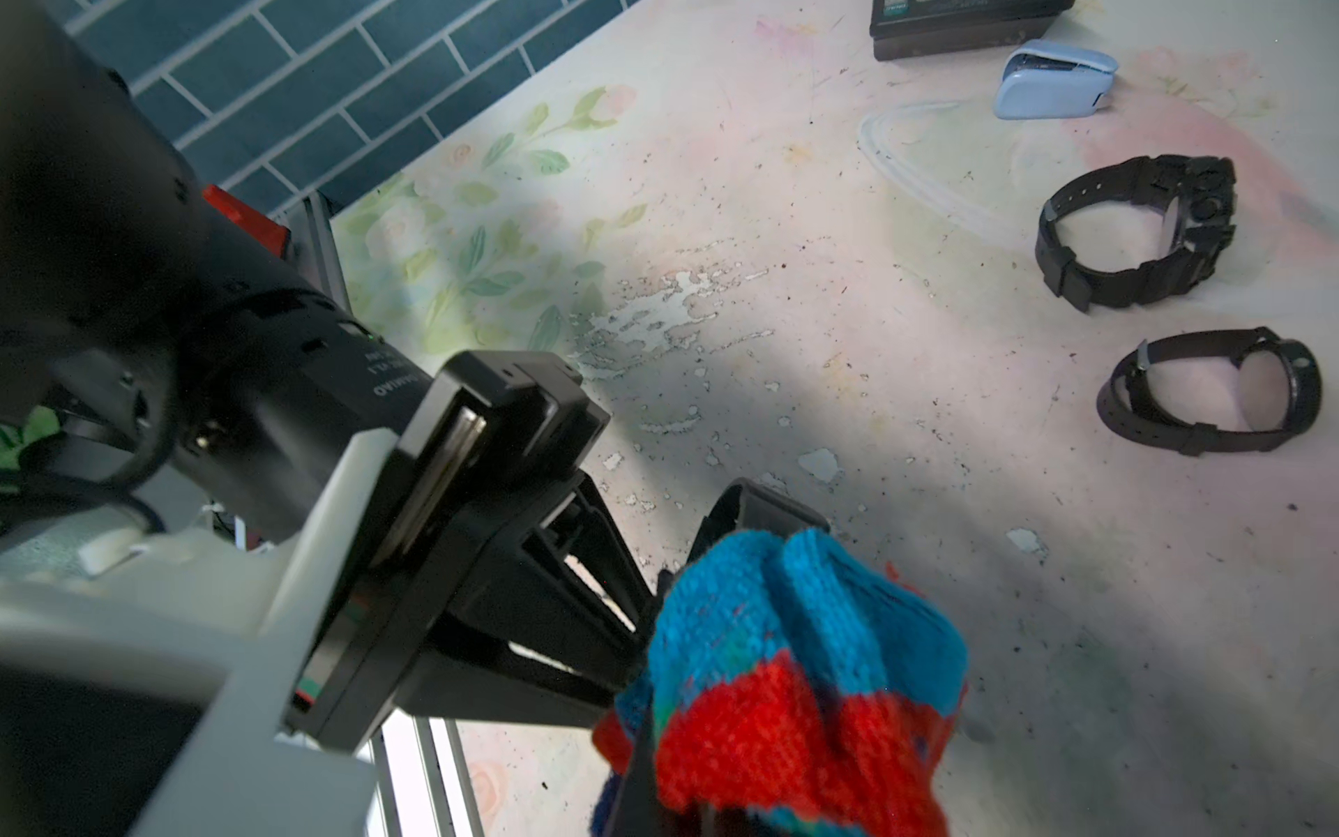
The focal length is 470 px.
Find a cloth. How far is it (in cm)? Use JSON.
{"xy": [783, 646], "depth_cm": 7.6}
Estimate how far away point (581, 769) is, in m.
0.242
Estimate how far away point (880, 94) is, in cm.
35.4
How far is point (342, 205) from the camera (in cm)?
52.0
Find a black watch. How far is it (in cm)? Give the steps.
Pixel: (1178, 184)
Endpoints: (1129, 160), (1144, 303)
Span in pixels = sqrt((1144 - 1129)^2 + (303 - 160)^2) = 144 px
True span ≈ 7.7 cm
Distance = focal length * true span / span in pixels = 470 * 7.7 / 144 = 25.1 cm
